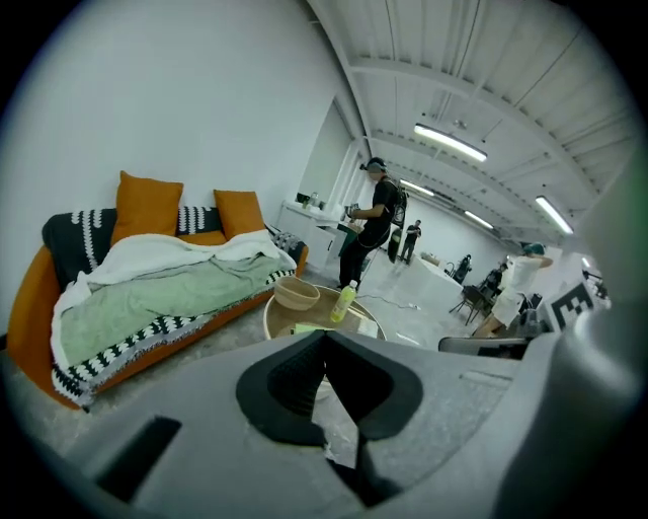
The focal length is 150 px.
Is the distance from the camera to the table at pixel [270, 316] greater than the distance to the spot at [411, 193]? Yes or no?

No

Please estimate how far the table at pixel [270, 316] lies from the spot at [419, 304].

I'd say 2.65 m.

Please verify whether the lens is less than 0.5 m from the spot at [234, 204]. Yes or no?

No

